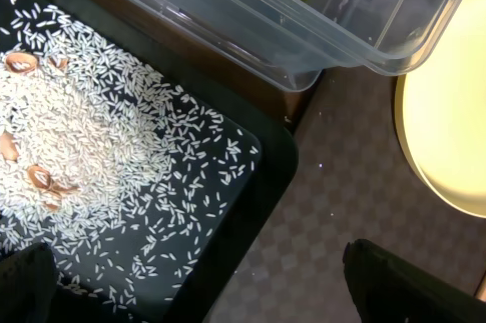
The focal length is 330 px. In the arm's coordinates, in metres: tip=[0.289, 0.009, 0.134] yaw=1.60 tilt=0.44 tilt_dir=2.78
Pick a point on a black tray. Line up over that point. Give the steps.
Black tray: pixel (227, 246)
Spot straight below the gripper: (161, 180)
Offset right in the picture ≈ 0.047 m
Offset up in the picture ≈ -0.047 m
Picture right, in the arm's axes = (cos(yaw), sin(yaw)) = (cos(1.60), sin(1.60)) = (-0.029, 1.000)
Picture up, in the arm's axes = (-sin(yaw), cos(yaw)) = (-1.000, -0.029)
Move = offset right * picture right + offset up * picture up = 0.047 * (-0.029, 1.000) + (-0.047) * (-1.000, -0.029) = (0.046, 0.048) m
New position = tip + move = (0.289, 0.009) + (0.046, 0.048) = (0.335, 0.057) m
Length of the move = sqrt(0.046^2 + 0.048^2) = 0.066 m
Lined up before the move (within 0.02 m)? 0.066 >= 0.02, so no
